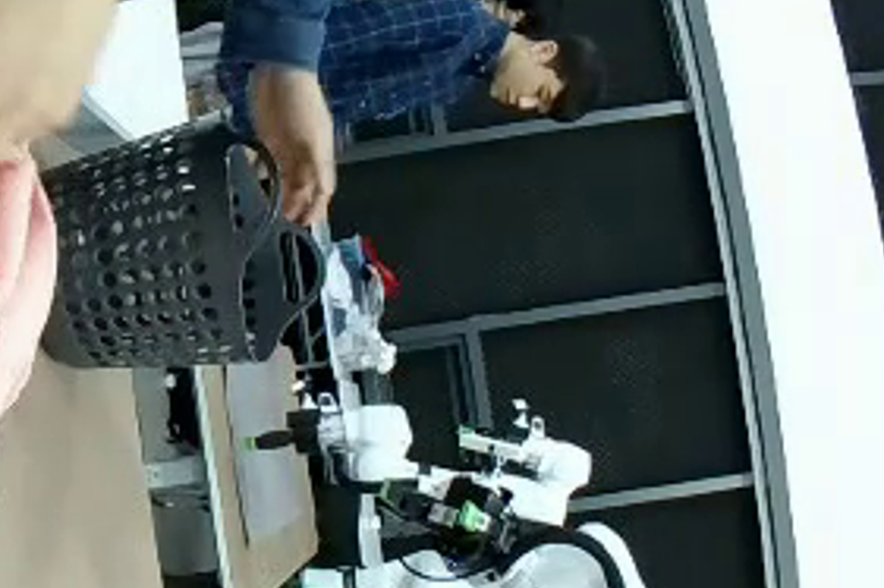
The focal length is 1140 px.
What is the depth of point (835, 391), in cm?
407.2
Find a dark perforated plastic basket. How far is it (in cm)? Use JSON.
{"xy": [184, 262], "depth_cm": 95.2}
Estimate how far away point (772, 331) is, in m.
4.118
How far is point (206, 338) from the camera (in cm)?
100.4
